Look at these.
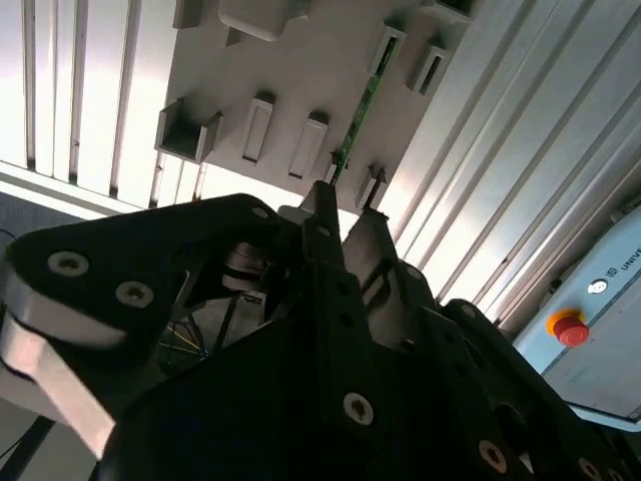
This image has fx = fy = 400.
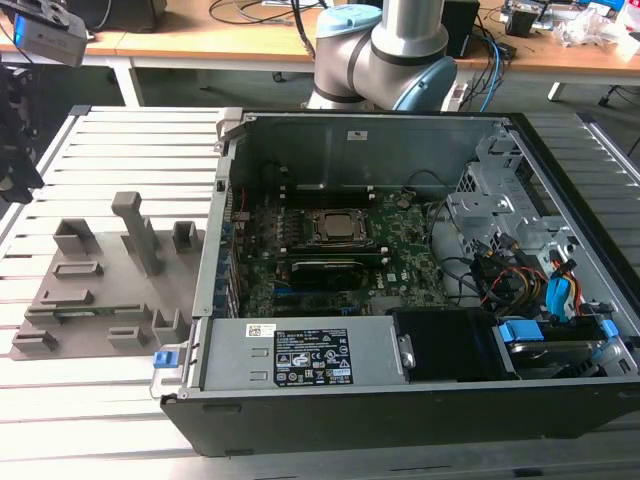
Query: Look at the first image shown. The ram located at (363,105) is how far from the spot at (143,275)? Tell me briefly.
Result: The distance is about 278 mm.
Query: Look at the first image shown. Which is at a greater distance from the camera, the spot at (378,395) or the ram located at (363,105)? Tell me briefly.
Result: My answer is the ram located at (363,105).
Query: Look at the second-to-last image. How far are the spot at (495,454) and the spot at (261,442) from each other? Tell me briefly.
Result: Roughly 40 mm in a straight line.
